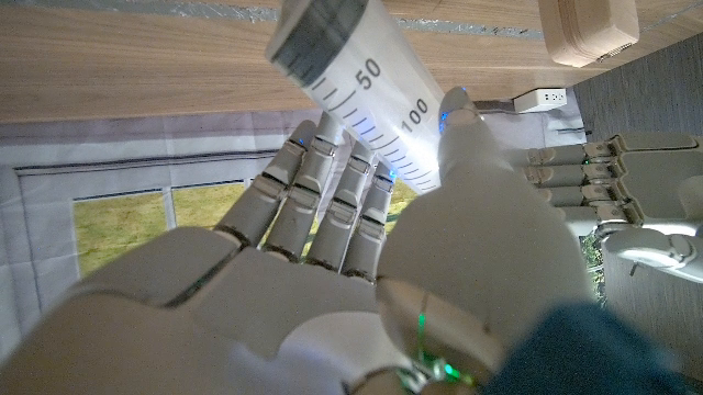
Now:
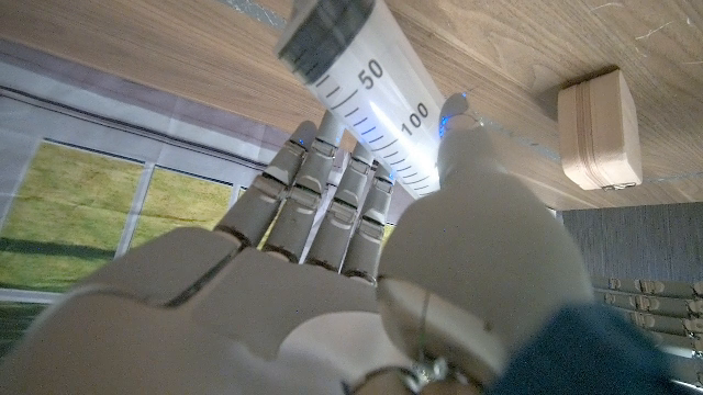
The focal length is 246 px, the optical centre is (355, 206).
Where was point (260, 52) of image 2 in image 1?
[220, 47]
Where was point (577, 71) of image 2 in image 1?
out of view
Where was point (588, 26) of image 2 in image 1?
out of view
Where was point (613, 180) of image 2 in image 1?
[606, 49]
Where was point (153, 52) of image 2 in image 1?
[124, 85]
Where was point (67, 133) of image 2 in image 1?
[89, 187]
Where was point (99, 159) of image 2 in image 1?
[124, 200]
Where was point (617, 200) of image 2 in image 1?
[630, 54]
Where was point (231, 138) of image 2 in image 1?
[225, 138]
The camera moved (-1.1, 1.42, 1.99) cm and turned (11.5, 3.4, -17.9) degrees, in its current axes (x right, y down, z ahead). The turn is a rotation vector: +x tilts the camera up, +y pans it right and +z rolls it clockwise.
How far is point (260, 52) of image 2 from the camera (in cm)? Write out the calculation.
In image 1: (220, 47)
Lens distortion: small, but non-square pixels can throw off triangulation
Depth by eye ≈ 29.9 cm
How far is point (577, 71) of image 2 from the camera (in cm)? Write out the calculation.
In image 1: out of view, so can't triangulate
Depth by eye ≈ 26.4 cm
